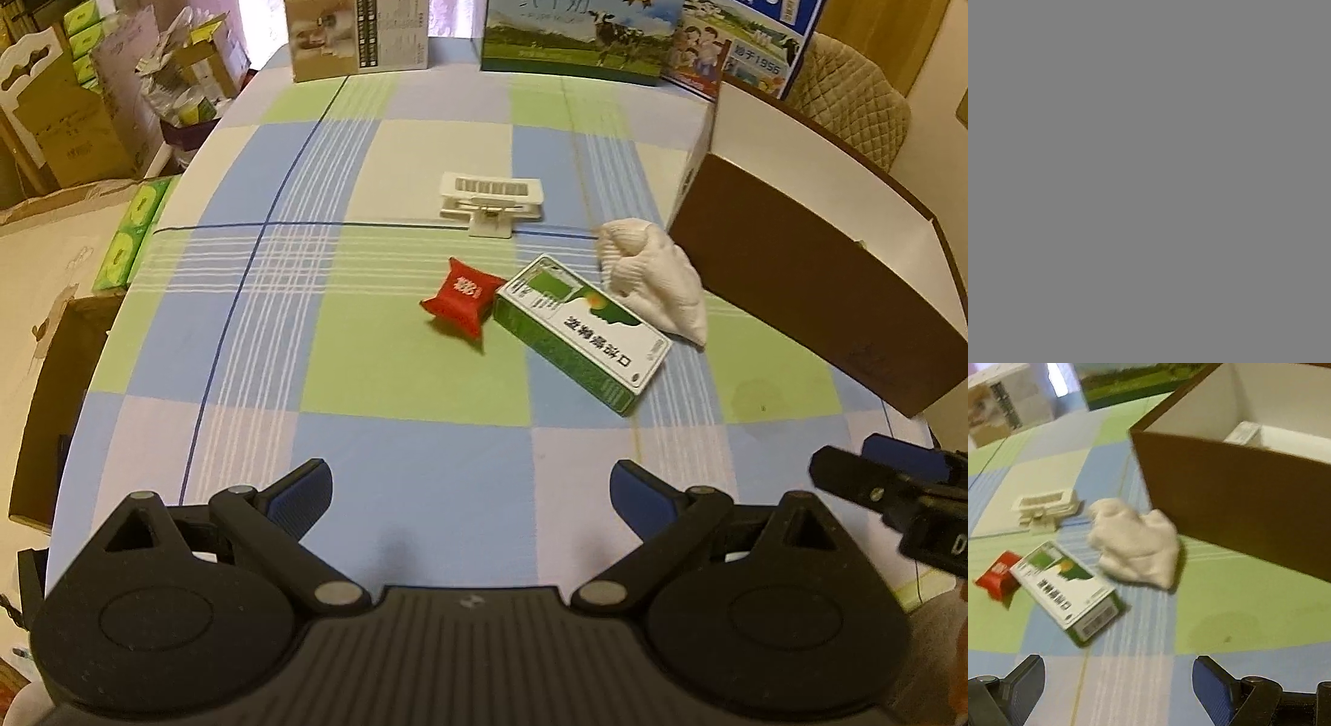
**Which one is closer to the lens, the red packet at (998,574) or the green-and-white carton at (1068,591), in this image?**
the green-and-white carton

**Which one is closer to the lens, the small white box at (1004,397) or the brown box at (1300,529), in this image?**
the brown box

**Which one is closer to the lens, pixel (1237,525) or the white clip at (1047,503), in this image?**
pixel (1237,525)

